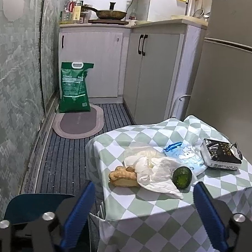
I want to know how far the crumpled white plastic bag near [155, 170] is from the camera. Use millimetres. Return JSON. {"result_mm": 222}
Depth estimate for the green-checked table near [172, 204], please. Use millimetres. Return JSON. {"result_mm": 192}
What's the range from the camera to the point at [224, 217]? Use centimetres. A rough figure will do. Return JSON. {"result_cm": 7}
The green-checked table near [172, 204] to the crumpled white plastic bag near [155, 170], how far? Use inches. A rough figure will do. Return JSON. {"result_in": 2}
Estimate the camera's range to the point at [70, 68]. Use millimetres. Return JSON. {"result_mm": 1281}
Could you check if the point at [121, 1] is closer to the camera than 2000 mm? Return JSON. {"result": true}
